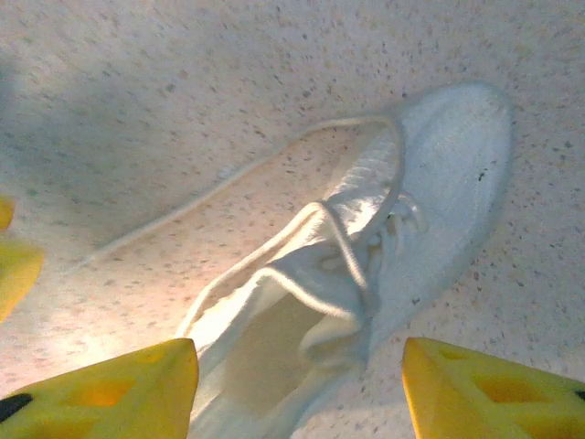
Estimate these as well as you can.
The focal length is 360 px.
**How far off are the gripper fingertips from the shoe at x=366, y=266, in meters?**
Estimated at 0.081 m.

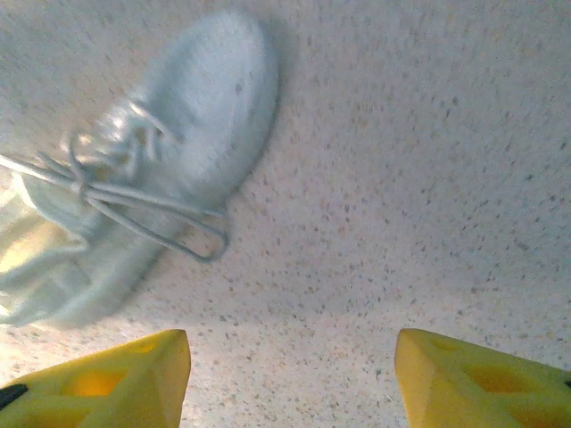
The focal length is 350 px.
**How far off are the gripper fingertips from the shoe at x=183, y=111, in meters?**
Estimated at 0.178 m.

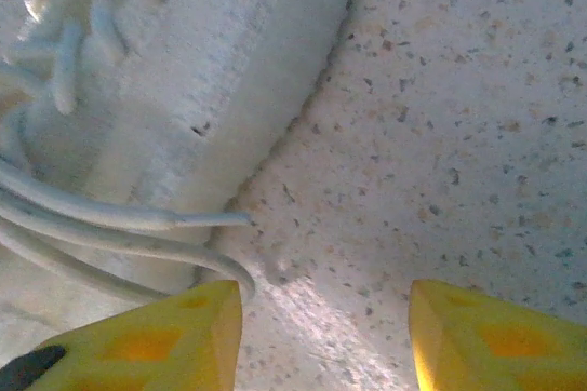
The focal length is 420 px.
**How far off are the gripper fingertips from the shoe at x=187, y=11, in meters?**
Estimated at 0.081 m.

